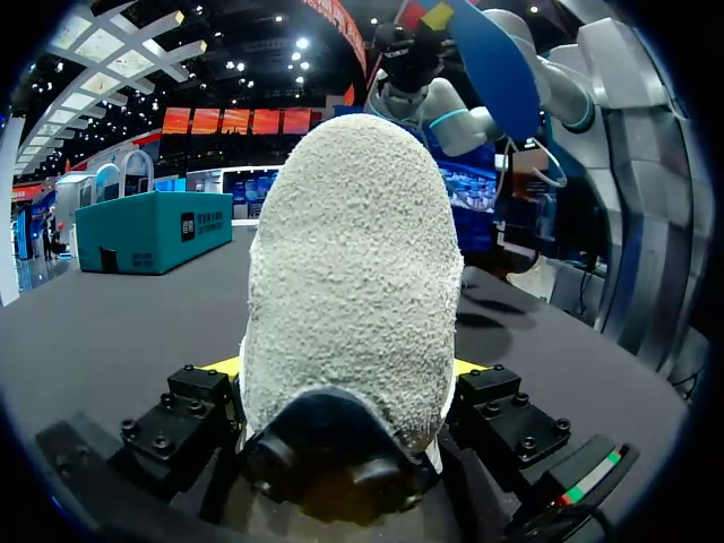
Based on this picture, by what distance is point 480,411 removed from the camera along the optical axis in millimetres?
56

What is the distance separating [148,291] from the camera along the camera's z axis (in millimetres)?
241

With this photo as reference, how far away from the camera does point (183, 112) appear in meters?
3.73

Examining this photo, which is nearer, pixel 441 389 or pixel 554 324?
pixel 441 389

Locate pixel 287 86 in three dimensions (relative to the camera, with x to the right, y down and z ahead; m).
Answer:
(-1.548, -4.283, 4.192)

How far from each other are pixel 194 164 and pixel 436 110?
19.518 ft

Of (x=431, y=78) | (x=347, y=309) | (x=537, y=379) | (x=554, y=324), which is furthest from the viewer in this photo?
(x=431, y=78)

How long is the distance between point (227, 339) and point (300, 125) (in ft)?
18.87

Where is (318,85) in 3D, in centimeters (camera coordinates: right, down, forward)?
(-84.5, -434.3, 433.2)

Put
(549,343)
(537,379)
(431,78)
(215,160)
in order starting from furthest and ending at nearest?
(215,160), (431,78), (549,343), (537,379)

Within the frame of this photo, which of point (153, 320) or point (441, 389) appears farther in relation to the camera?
point (153, 320)

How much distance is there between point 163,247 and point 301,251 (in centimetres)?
39.9

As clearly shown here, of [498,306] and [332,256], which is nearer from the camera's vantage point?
[332,256]

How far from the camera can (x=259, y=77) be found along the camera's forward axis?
391.0 centimetres

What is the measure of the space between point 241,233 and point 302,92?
5.38m

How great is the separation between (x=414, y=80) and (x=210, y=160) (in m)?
5.82

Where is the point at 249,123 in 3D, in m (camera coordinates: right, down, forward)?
(-2.418, -3.383, 4.373)

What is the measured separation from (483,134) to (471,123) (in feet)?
0.15

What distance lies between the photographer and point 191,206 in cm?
39.2

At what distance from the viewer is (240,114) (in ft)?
13.86

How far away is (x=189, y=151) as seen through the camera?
4.15 meters

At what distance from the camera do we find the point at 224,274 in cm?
34.3

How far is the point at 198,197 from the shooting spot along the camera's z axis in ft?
1.36
